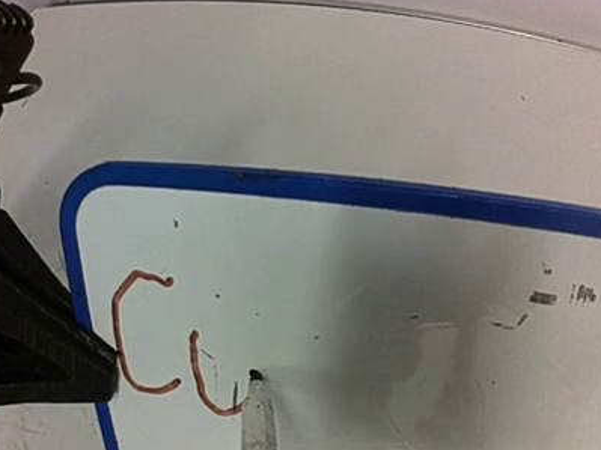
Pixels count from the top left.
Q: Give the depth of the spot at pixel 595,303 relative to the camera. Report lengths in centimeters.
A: Roughly 10.6 cm.
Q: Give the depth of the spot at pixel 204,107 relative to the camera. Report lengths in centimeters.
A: Roughly 45.5 cm.
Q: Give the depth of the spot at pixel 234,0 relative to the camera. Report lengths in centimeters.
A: Roughly 62.0 cm.
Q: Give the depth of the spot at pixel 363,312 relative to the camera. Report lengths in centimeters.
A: Roughly 12.3 cm.
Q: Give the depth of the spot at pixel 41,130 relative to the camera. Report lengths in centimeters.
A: Roughly 47.5 cm.
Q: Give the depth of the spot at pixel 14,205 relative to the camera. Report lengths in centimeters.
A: Roughly 41.6 cm.
